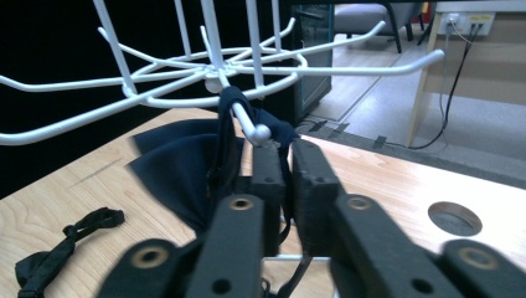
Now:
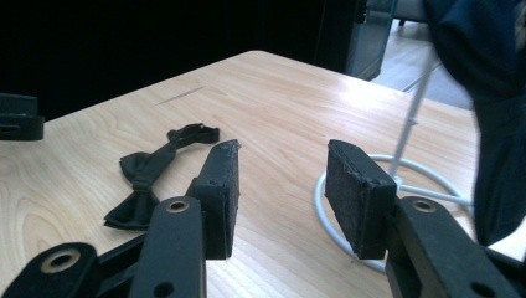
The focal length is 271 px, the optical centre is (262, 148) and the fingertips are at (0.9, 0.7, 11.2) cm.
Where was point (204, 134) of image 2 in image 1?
[107, 219]
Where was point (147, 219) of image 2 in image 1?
out of view
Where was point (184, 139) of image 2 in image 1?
[84, 230]
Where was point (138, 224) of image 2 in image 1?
out of view
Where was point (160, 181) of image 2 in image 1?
[57, 280]
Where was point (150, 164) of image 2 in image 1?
[42, 267]
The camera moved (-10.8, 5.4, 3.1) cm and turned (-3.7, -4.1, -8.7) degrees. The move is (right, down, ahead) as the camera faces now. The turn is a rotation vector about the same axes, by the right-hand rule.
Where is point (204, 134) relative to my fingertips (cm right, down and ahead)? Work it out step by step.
In image 1: (107, 219)
Lens distortion: small
Without the rotation = (107, 219) rotated by (3.7, 4.1, 8.7) degrees = (126, 177)
Disparity in x = 126 - 204 = -78 px
Pixels from centre = 126 - 262 = -136 px
Depth = (focal length * move right - pixels from centre * move ahead) / disparity = (271 * (-10.8) - (-136) * 3.1) / (-78) = (-2926.8 - (-421.6)) / (-78) = -2505.2 / (-78) = 32.1 cm
Right of the camera = (x - centre x) * depth / focal length = (204 - 262) * 32.1 / 271 = -6.9 cm
Down from the camera = (y - centre y) * depth / focal length = (134 - 148) * 32.1 / 271 = -1.7 cm
Offset = (right, down, depth) - fingertips = (-6.9, -1.7, 32.1) - (0.9, 0.7, 11.2) = (-7.8, -2.4, 20.9) cm
Is that point where the fingertips would close? no
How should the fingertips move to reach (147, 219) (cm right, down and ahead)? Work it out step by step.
In image 1: out of view, so can't triangulate
Estimated depth ~ 22.3 cm
Right of the camera = (x - centre x) * depth / focal length = (147 - 262) * 22.3 / 271 = -9.5 cm
Down from the camera = (y - centre y) * depth / focal length = (219 - 148) * 22.3 / 271 = 5.8 cm
Offset = (right, down, depth) - fingertips = (-9.5, 5.8, 22.3) - (0.9, 0.7, 11.2) = (-10.4, 5.1, 11.1) cm
Is that point where the fingertips would close? no
